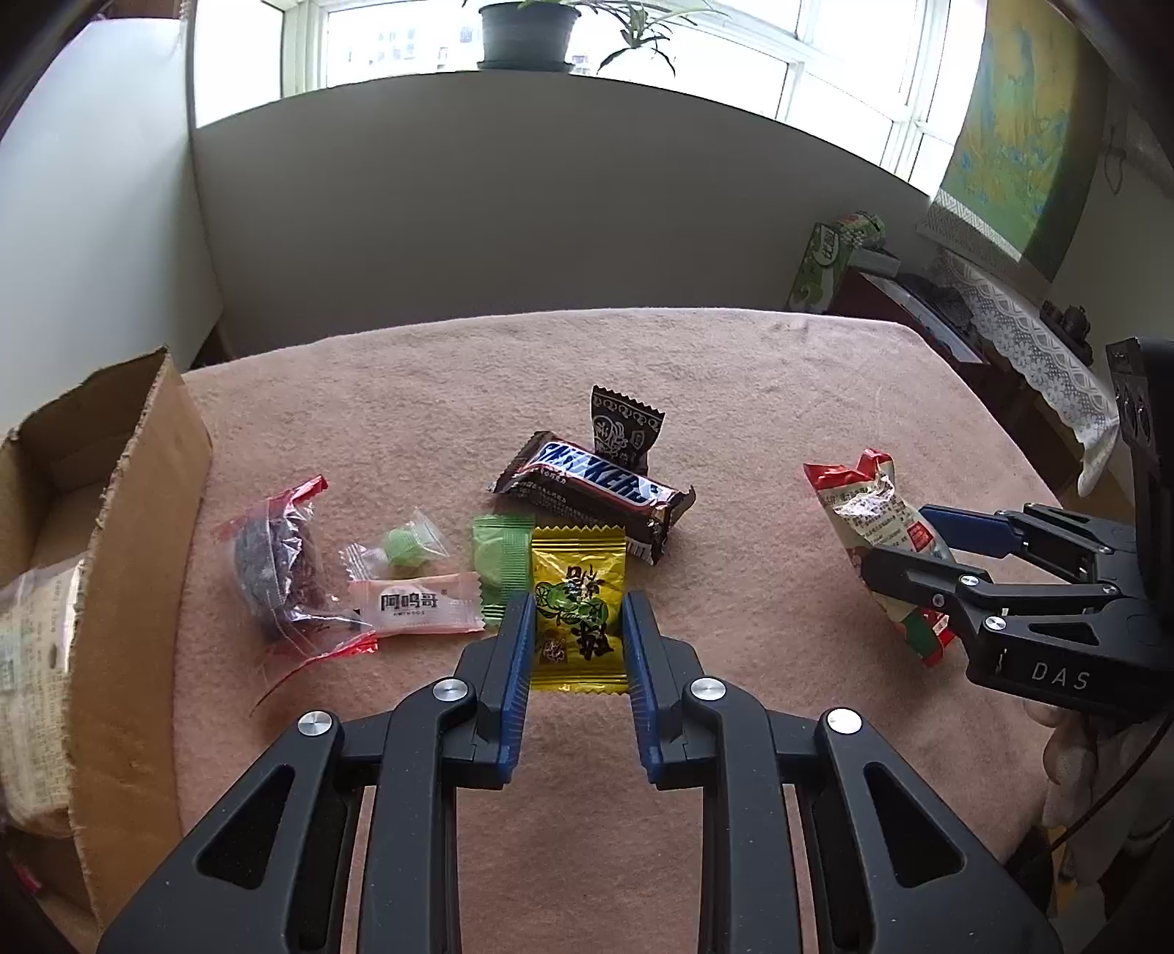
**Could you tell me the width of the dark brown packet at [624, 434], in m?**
0.026 metres

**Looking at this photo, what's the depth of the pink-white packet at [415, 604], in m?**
0.145 metres

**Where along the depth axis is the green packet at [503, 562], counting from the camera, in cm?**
16.2 centimetres

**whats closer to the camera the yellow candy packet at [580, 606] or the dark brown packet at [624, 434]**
the yellow candy packet

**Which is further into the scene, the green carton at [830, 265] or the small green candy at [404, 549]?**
the green carton

